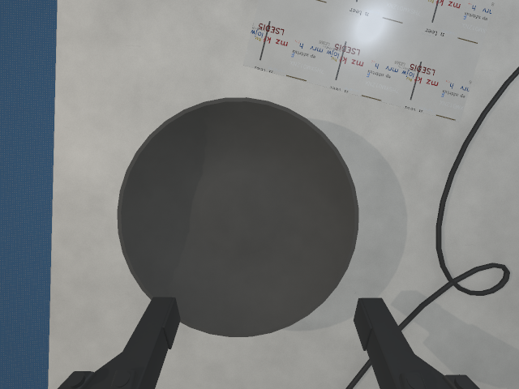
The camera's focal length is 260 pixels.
- is the gripper right of the bowl located at [238, 216]
- yes
- What's the distance from the claw tips to the surface at [422, 138]? Tell me briefly.
- Close to 0.224 m.
- I need the approach-axis distance from the fingertips to the bowl located at [238, 216]. Tell me briefly.
- Roughly 0.126 m.
- Along the tool's pointing axis, how far past the tip is the surface at [256, 80]? Tell me briefly.
- About 0.184 m.
- Quick one: lateral offset from the jaws to the surface at [256, 80]? Tell me briefly.
- Something like 0.009 m to the left.
